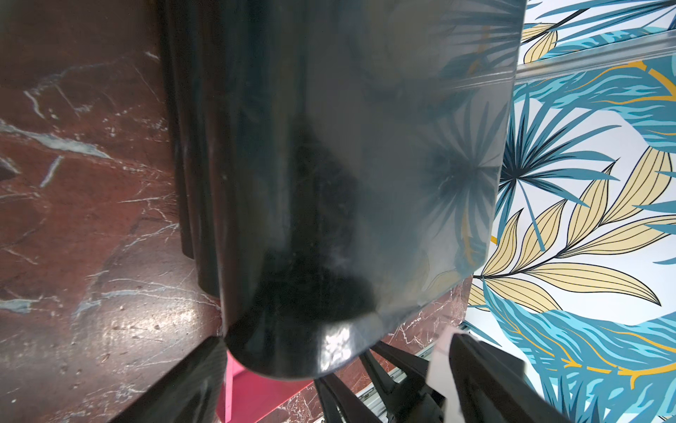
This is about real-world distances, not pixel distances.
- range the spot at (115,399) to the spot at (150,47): 266 millimeters
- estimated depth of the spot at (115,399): 197 millimeters
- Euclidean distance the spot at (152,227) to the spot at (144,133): 70 millimeters
